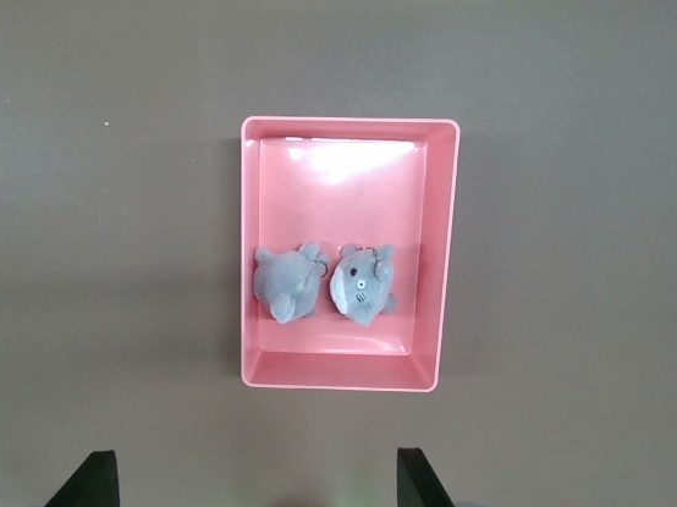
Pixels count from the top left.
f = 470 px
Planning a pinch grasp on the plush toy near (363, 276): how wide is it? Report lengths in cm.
It measures about 7.5 cm.
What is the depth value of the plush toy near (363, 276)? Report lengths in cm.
57.7 cm, roughly.
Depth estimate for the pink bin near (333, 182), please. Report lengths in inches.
Roughly 24.6 in.
